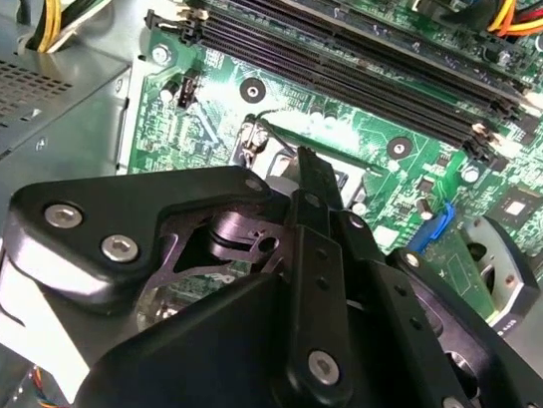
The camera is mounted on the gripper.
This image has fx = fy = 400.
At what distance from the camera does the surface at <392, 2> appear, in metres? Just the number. 0.152
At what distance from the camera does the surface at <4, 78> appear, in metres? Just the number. 0.143
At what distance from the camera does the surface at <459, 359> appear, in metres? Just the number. 0.103
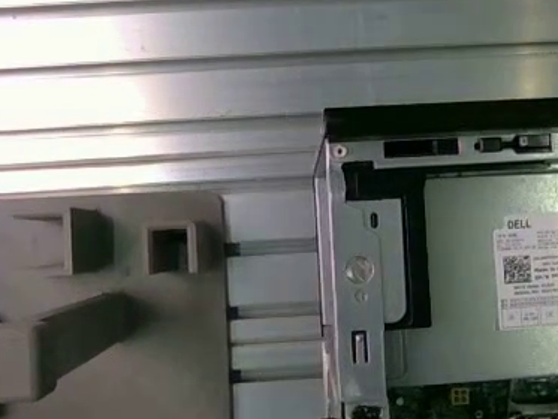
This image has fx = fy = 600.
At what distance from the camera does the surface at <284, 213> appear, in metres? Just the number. 0.379
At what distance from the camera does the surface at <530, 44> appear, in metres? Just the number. 0.377
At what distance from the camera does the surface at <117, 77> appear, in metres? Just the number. 0.386
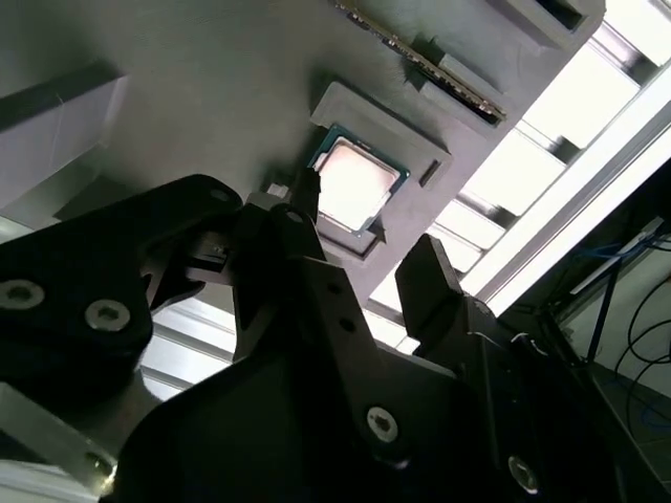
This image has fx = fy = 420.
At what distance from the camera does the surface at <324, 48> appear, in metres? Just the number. 0.154
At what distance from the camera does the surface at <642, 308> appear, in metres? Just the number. 1.177
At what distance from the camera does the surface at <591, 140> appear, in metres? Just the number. 0.182
